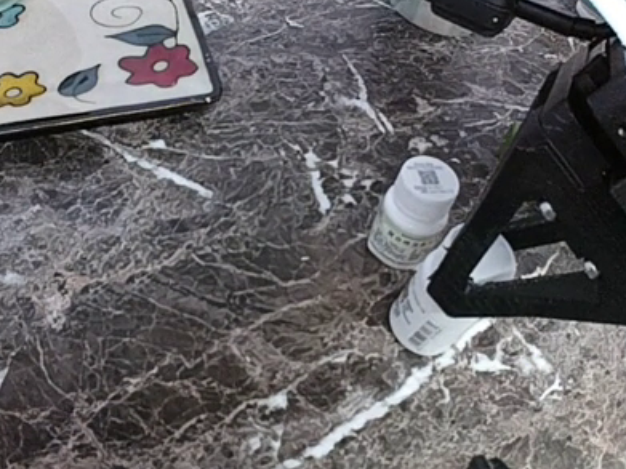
1. Is the point at column 554, row 312 or is the point at column 535, row 188 the farther one from the camera? Reply in plain English.
The point at column 554, row 312 is farther.
2. What is the distance between the point at column 220, row 213 and the point at column 180, row 199, measured point to point? Give it in inches. Reply in plain English.
Best guess: 0.8 inches.
3. Depth of the point at column 232, row 362 from the viewer? Give it in inches. Reply in plain English.
Approximately 8.3 inches.
